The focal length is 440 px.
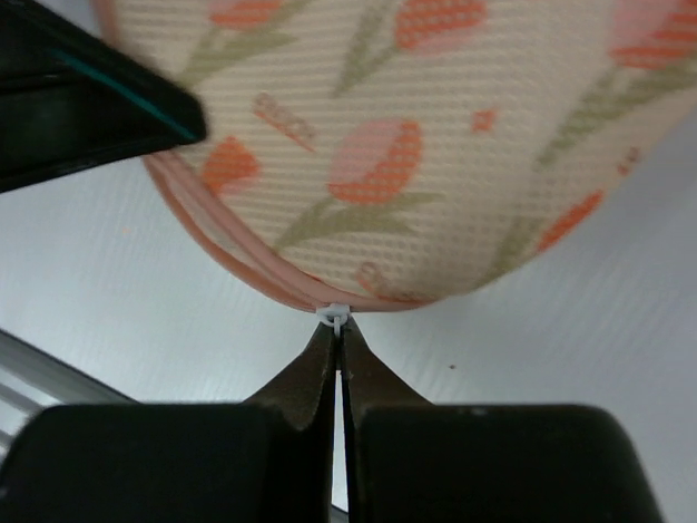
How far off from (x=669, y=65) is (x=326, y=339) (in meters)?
0.11

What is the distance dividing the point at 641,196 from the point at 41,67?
18.6 cm

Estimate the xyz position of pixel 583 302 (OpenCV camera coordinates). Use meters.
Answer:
(0.087, 0.015, 0.160)

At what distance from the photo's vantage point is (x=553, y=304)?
16.3cm

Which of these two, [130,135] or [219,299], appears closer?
[130,135]

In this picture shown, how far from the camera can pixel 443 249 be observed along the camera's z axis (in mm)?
132

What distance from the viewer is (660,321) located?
156 mm

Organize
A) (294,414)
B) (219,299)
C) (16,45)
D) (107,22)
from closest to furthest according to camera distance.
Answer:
(294,414) → (16,45) → (107,22) → (219,299)

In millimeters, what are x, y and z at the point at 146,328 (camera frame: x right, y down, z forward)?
(-96, 32, 206)

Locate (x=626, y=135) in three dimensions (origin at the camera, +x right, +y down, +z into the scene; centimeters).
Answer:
(7.7, -3.5, 12.0)

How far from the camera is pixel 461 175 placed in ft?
0.41

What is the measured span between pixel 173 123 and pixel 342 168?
0.05 metres

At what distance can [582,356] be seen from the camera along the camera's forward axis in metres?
0.17

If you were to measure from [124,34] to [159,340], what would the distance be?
132mm

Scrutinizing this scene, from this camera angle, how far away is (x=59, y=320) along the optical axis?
21.6 centimetres

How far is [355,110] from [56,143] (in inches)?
3.28

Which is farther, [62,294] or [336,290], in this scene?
[62,294]

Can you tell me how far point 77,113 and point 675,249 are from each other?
19.4cm

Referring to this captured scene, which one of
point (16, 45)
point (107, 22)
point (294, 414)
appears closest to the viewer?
point (294, 414)

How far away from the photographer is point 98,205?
19.6 centimetres

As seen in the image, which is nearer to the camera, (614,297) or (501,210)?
(501,210)

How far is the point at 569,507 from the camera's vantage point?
0.097 ft

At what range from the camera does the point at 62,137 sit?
0.12 meters
